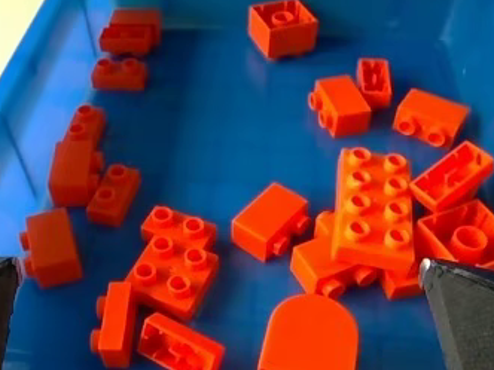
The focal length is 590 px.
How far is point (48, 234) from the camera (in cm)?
24.7
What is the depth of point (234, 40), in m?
0.354
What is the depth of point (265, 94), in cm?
32.1
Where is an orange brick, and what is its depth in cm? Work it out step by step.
Location: (374, 201)
Opposite edges: (335, 207), (411, 211)
Apparent span = √((411 − 335)² + (211 − 207)²) = 76 px
Real span ≈ 2.9 cm
Depth = focal length × real span / apparent span = 590 × 2.9 / 76 = 22.5 cm
